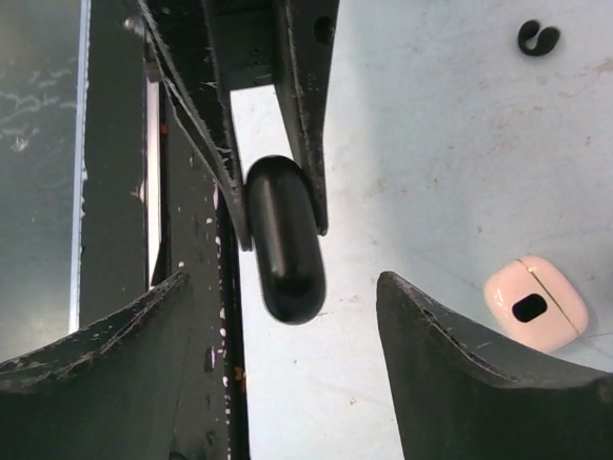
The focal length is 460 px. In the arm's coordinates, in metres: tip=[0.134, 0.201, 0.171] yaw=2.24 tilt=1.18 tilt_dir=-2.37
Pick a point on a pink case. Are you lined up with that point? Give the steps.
Pink case: pixel (531, 277)
Going straight down, the gripper lands at: (289, 286)
Error right in the picture ≈ 0.112 m
Error up in the picture ≈ 0.020 m
Picture right, in the arm's axes = (cos(yaw), sin(yaw)) = (cos(2.24), sin(2.24)) = (-0.620, 0.784)
Picture up, in the arm's axes = (-sin(yaw), cos(yaw)) = (-0.784, -0.620)
Move = error right · picture right + error up · picture up = 0.112 · (-0.620, 0.784) + 0.020 · (-0.784, -0.620) = (-0.085, 0.075) m
Target = tip + move = (0.134, 0.201) + (-0.085, 0.075) = (0.049, 0.276) m
Length of the move = √((-0.085)² + 0.075²) = 0.113 m
Lined up (within 0.02 m)? 0.113 ≥ 0.02, so no
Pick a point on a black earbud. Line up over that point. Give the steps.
Black earbud: pixel (549, 37)
Going straight down, the gripper lands at: (289, 286)
Error right in the picture ≈ 0.149 m
Error up in the picture ≈ 0.185 m
Picture right, in the arm's axes = (cos(yaw), sin(yaw)) = (cos(2.24), sin(2.24)) = (-0.620, 0.784)
Picture up, in the arm's axes = (-sin(yaw), cos(yaw)) = (-0.784, -0.620)
Move = error right · picture right + error up · picture up = 0.149 · (-0.620, 0.784) + 0.185 · (-0.784, -0.620) = (-0.237, 0.002) m
Target = tip + move = (0.134, 0.201) + (-0.237, 0.002) = (-0.103, 0.203) m
Length of the move = √((-0.237)² + 0.002²) = 0.237 m
Lined up before the move (within 0.02 m)? 0.237 ≥ 0.02, so no
